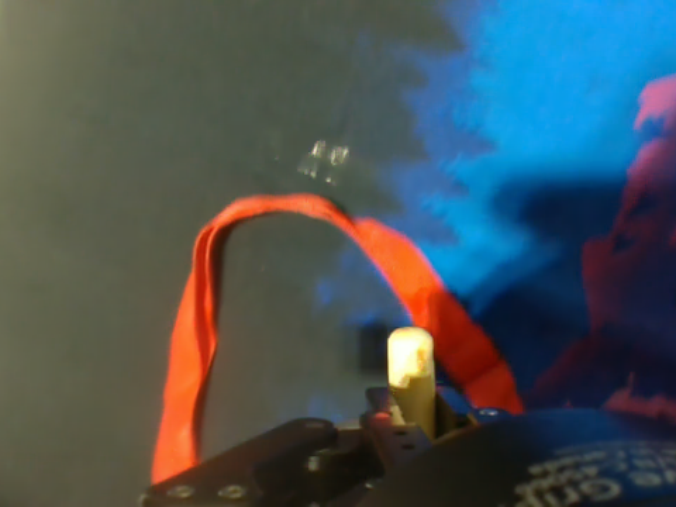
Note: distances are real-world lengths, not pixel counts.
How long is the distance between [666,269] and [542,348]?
0.071m

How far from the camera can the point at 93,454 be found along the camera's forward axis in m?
0.358

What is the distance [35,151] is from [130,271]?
0.084 meters

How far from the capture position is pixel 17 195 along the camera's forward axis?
1.143ft

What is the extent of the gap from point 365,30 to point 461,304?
0.485 ft

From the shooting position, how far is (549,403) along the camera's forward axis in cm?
33.5

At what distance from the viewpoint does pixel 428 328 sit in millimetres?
331

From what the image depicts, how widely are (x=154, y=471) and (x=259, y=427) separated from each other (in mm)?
66

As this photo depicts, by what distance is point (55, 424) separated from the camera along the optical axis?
0.358m

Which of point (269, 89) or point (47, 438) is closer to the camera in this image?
point (269, 89)

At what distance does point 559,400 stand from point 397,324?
91 mm

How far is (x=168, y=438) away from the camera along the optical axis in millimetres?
350

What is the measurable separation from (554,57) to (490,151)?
53 mm

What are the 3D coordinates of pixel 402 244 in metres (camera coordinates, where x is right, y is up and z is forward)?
(0.033, 0.005, 0.330)

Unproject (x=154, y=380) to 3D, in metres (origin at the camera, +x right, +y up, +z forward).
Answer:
(-0.103, -0.071, 0.351)

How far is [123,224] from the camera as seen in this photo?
1.131 ft

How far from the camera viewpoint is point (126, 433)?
35.5cm

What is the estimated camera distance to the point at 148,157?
34.0 centimetres

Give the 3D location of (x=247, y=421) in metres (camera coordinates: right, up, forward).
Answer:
(-0.050, -0.093, 0.349)

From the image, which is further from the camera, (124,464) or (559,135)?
(124,464)

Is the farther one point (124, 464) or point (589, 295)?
point (124, 464)
